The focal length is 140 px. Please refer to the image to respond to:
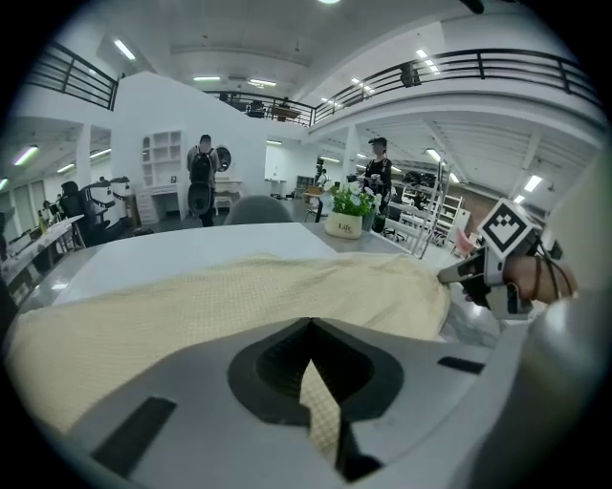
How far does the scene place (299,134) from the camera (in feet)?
14.376

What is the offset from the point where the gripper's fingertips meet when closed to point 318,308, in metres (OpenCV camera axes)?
(0.007, 0.037, 0.085)

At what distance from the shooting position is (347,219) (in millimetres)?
435

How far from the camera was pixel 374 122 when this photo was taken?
234.8 centimetres

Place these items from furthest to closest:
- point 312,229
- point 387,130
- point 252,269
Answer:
point 387,130
point 312,229
point 252,269

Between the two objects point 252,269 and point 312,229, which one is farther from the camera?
point 312,229

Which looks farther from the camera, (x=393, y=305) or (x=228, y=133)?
(x=228, y=133)

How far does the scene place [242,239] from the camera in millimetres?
377

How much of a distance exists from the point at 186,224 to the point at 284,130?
4.291 m

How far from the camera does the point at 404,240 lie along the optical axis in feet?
12.181

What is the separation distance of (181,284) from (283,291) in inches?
6.97

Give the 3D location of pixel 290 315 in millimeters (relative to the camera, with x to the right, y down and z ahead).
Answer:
(-24, 94, 180)

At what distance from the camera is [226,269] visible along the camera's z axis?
9.85 inches

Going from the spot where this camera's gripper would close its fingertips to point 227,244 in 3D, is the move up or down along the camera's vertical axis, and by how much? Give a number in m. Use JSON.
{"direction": "up", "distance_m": 0.057}

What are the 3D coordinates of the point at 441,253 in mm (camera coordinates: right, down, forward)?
(3690, 232, 3158)

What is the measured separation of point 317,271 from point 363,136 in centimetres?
481.5

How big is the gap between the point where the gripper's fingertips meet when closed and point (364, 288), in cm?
16.1

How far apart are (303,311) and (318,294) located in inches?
1.64

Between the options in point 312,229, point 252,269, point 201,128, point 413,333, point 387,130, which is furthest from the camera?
point 387,130

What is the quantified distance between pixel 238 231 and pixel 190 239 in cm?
14.1

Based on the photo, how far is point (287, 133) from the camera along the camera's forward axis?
166.19 inches

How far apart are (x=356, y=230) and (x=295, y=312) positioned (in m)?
0.343

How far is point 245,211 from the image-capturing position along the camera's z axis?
2.216ft

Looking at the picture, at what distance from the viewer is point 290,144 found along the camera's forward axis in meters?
4.909

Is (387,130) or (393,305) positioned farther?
(387,130)

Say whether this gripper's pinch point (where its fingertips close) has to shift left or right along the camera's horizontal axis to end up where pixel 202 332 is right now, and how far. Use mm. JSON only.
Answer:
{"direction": "left", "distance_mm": 135}

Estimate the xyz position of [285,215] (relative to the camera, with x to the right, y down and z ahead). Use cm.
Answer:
(-12.1, -16.0, 75.5)
